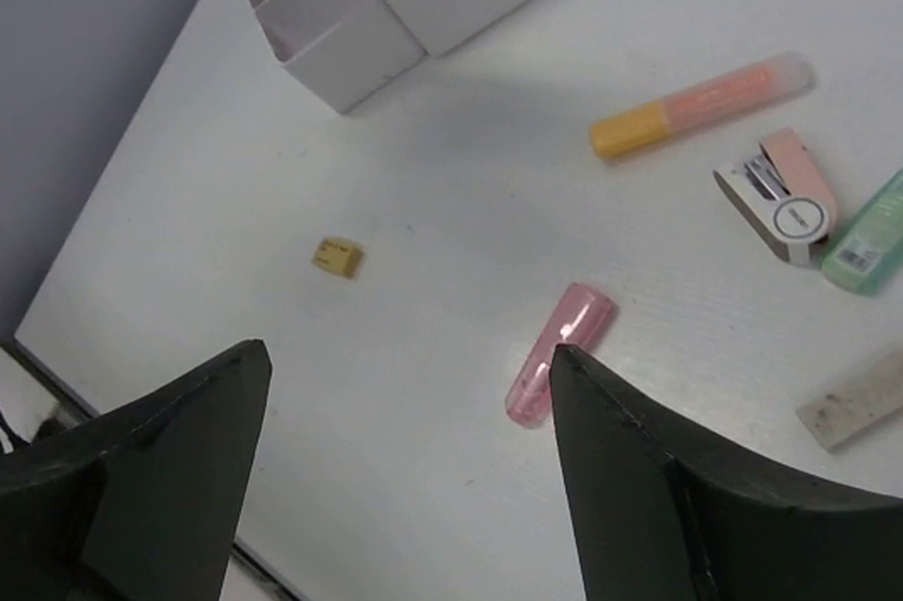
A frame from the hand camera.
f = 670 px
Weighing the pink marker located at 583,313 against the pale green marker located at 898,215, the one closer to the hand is the pink marker.
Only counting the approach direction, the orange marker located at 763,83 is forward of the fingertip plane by 226mm.
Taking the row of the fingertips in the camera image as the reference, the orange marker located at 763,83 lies above it.
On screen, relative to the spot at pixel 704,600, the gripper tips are higher.
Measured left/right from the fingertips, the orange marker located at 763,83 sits 183mm to the right.
